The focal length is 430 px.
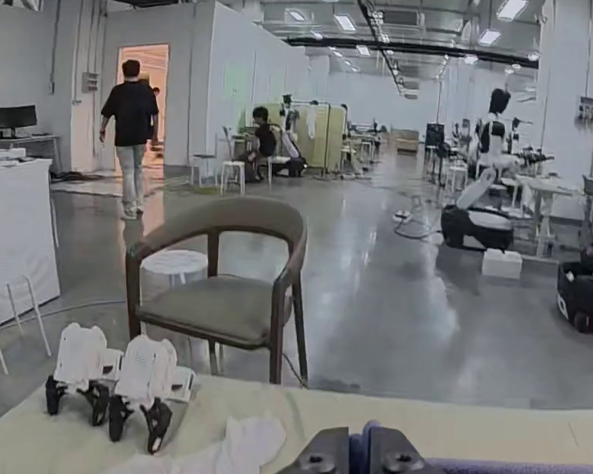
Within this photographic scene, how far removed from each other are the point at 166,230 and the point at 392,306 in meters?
1.62

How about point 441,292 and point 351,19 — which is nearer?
point 441,292

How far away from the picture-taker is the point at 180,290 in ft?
5.30

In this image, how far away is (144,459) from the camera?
2.106ft

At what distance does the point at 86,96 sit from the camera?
676.5 cm

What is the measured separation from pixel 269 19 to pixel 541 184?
614.3 centimetres

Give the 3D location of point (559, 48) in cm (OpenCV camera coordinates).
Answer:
(340.0, -255.6, 466.5)

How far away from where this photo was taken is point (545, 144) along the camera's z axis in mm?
4947

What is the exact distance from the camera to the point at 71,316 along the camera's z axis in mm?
2274

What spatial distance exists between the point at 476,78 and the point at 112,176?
6.31m

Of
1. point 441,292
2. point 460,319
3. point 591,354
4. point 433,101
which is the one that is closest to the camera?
point 591,354

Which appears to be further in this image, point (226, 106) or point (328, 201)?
point (226, 106)

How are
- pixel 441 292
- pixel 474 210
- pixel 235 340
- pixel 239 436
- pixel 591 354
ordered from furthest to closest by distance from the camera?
pixel 474 210 → pixel 441 292 → pixel 591 354 → pixel 235 340 → pixel 239 436

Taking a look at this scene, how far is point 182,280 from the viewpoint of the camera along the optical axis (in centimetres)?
178.8

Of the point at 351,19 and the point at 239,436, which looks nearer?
the point at 239,436

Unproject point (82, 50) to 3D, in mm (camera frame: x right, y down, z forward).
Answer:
(-3716, -3117, 6450)

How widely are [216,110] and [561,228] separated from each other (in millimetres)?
5406

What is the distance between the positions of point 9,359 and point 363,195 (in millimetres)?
5142

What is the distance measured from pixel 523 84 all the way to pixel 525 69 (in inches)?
9.98

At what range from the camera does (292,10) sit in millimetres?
7338

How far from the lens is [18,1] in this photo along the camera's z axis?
5.73 meters

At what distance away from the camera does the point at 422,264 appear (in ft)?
11.49

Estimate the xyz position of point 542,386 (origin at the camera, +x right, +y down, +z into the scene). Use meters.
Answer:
(1.142, 0.716, 1.741)
